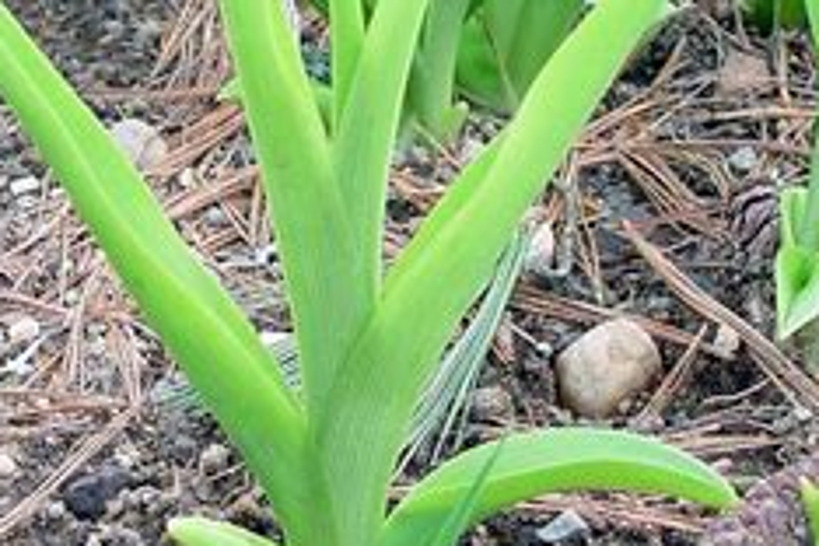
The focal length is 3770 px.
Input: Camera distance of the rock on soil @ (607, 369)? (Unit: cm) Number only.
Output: 88.5
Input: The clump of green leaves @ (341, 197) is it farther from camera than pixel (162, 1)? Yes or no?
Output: No.
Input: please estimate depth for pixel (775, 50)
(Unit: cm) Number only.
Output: 100.9
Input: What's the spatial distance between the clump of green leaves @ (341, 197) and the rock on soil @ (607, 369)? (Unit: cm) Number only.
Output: 14.1
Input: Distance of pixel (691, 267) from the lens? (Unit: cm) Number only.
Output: 92.6
